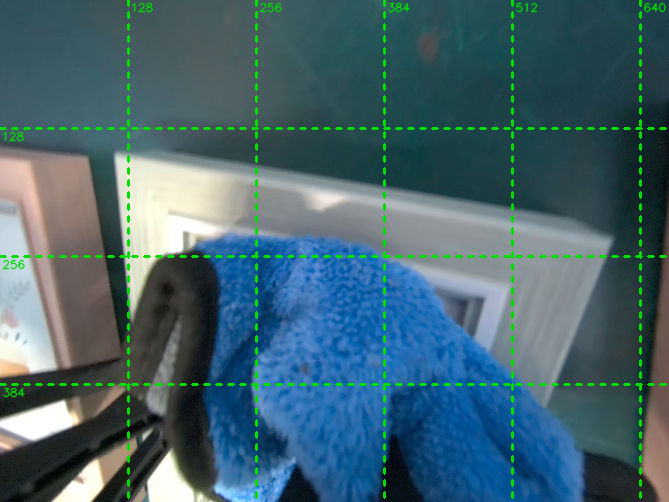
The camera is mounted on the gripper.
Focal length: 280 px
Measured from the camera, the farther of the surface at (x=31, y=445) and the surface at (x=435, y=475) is the surface at (x=31, y=445).
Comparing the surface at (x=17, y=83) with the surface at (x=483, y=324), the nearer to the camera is the surface at (x=483, y=324).
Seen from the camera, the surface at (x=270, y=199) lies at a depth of 87 mm.
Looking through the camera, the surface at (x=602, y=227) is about 87 mm away.
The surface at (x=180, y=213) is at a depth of 95 mm.
